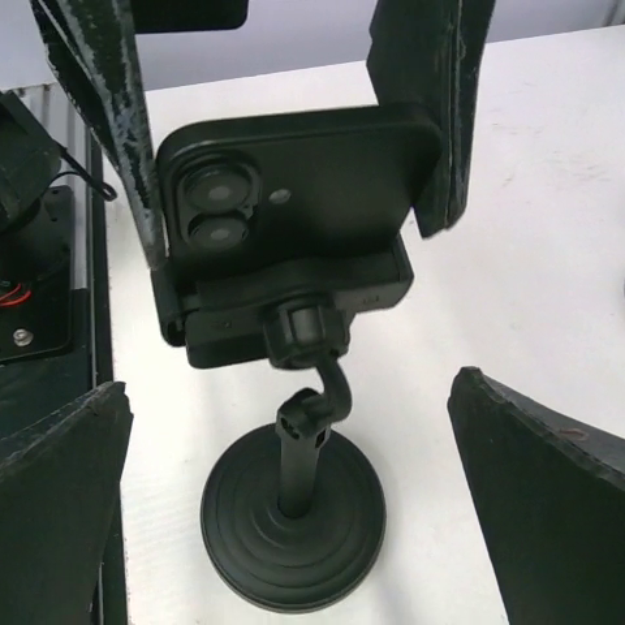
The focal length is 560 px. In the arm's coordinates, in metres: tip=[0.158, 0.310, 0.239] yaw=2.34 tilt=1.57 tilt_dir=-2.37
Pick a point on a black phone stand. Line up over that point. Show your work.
Black phone stand: at (292, 495)
Spot straight below the gripper: (299, 589)
Offset right in the picture ≈ -0.003 m
Offset up in the picture ≈ 0.036 m
Picture right, in the arm's axes = (cos(yaw), sin(yaw)) = (cos(2.34), sin(2.34)) = (-0.696, 0.718)
Picture up, in the arm's axes = (-sin(yaw), cos(yaw)) = (-0.718, -0.696)
Move = offset right × picture right + offset up × picture up = -0.003 × (-0.696, 0.718) + 0.036 × (-0.718, -0.696) = (-0.024, -0.027) m
New position = tip + move = (0.158, 0.310) + (-0.024, -0.027) = (0.134, 0.283) m
Length of the move = √((-0.024)² + (-0.027)²) = 0.036 m
Lined up before moving (within 0.02 m)? 0.036 ≥ 0.02, so no
